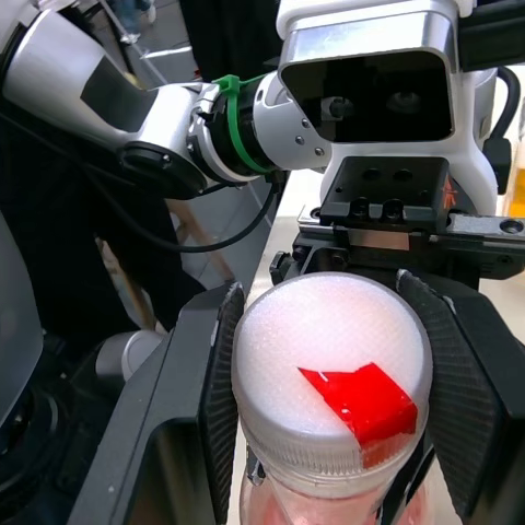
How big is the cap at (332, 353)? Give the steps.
True size ~ 4.3 cm
Opposite edges: (325, 494), (337, 273)
Apparent size = sqrt((337 - 325)**2 + (494 - 273)**2) = 221 px
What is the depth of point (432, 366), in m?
0.080
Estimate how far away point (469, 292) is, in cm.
7.9
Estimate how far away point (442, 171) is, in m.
0.129
